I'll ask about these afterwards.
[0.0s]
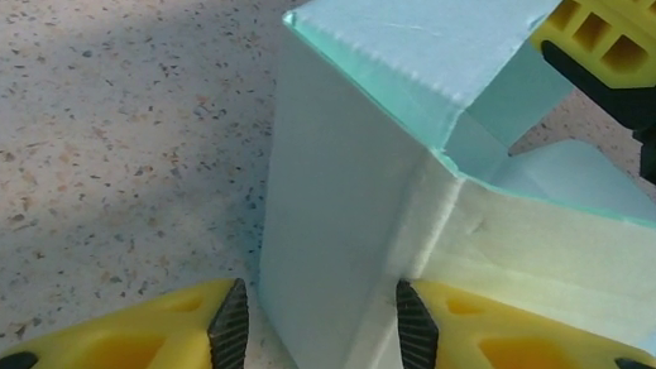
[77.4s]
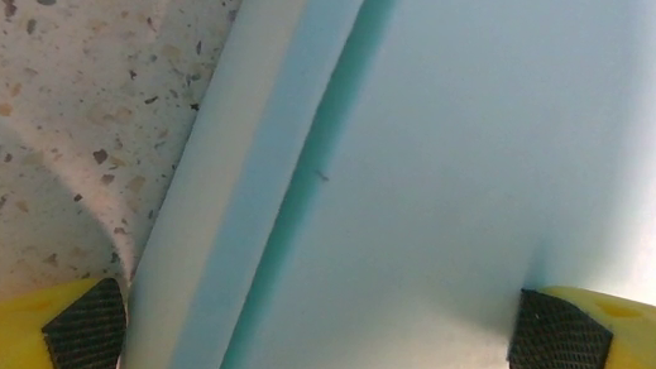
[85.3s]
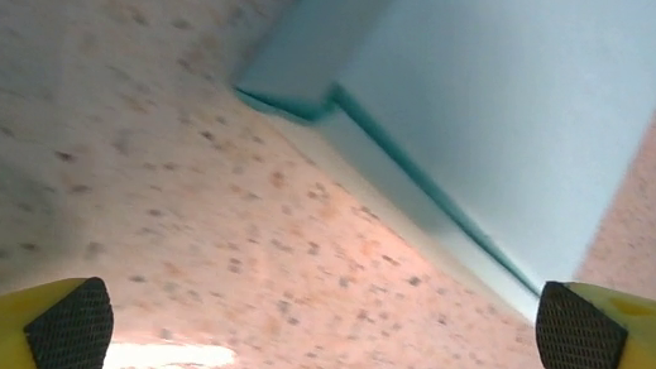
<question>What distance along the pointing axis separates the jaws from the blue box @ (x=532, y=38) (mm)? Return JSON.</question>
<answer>{"value_mm": 46}</answer>
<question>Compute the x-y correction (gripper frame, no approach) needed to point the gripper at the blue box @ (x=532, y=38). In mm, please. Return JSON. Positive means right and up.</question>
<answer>{"right_mm": 49, "up_mm": 39}</answer>
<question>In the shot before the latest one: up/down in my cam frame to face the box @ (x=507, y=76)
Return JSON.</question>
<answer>{"value": "up"}</answer>
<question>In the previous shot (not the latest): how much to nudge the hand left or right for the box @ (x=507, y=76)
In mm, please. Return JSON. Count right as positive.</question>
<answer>{"right_mm": 30}</answer>
